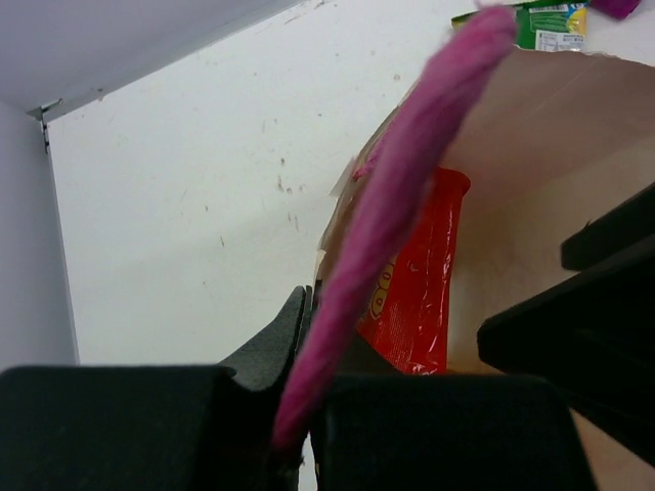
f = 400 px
As the crow flies, the green packet at (543, 20) to the spot at pixel (266, 202) is 34.7 cm.
The depth of the spot at pixel (48, 90) is 56.3 cm.
The 3D distance between the spot at pixel (418, 330) and the spot at pixel (266, 194) comes to 28.3 cm.
For the spot at pixel (418, 330) versus the spot at pixel (266, 202), the deeper object is the spot at pixel (266, 202).
The z-distance from the camera to the green packet at (543, 20) is 40.1 cm.
When the spot at pixel (61, 136) and the spot at pixel (598, 329) are compared by camera distance, the farther is the spot at pixel (61, 136).
From the viewpoint of this photo, the spot at pixel (266, 194) is 46.4 cm away.
